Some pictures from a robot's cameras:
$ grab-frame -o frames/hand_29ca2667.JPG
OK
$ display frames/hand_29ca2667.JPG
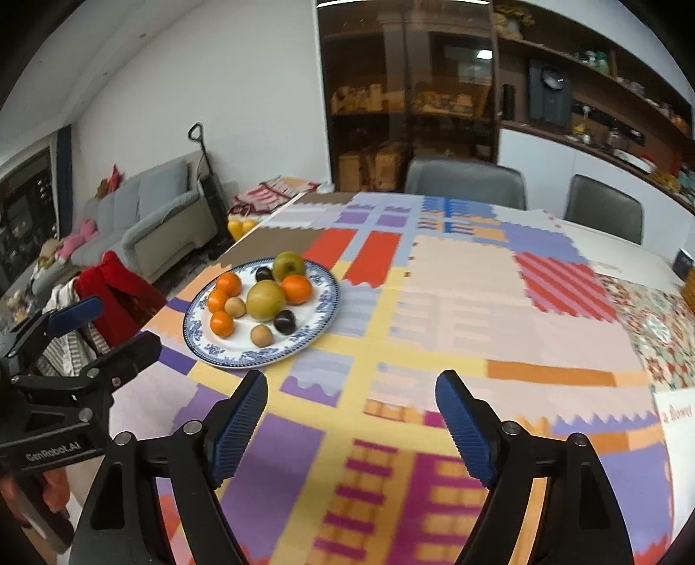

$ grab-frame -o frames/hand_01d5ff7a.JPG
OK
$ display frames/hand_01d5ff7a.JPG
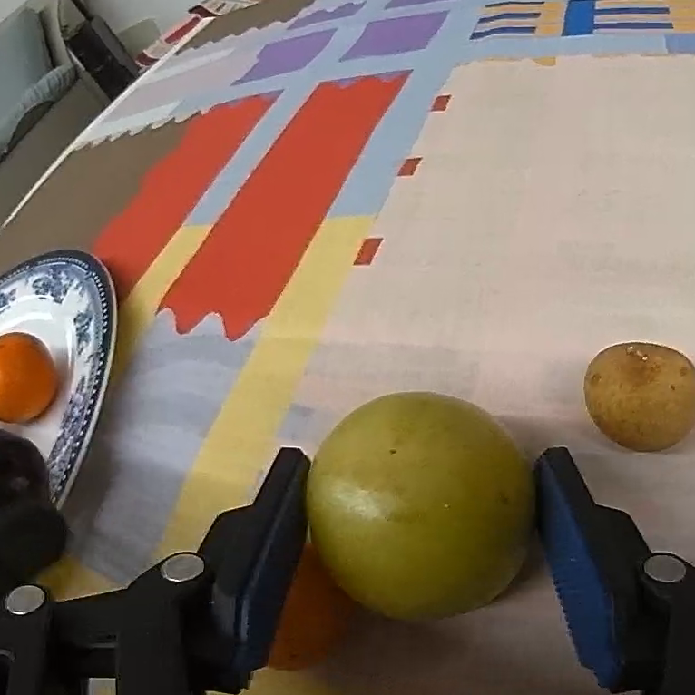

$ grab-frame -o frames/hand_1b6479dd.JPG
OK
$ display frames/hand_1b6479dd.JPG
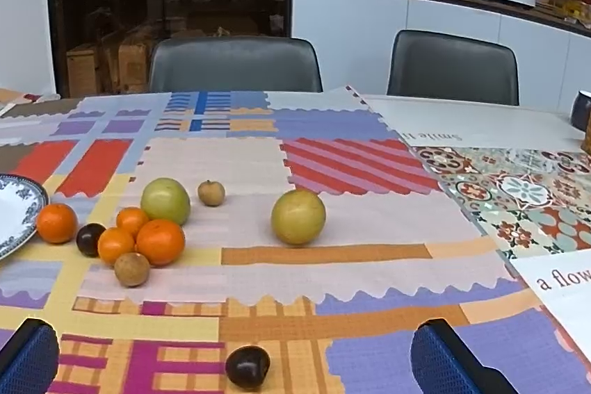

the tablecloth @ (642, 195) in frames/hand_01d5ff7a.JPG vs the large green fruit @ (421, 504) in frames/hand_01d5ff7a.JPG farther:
The tablecloth
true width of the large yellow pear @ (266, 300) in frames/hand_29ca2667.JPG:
5 centimetres
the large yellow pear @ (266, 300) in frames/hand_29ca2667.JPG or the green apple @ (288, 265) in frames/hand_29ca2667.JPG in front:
The large yellow pear
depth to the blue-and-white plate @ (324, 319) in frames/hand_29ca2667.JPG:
30 centimetres
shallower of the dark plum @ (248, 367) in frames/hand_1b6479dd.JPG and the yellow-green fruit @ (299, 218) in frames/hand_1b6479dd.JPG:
The dark plum
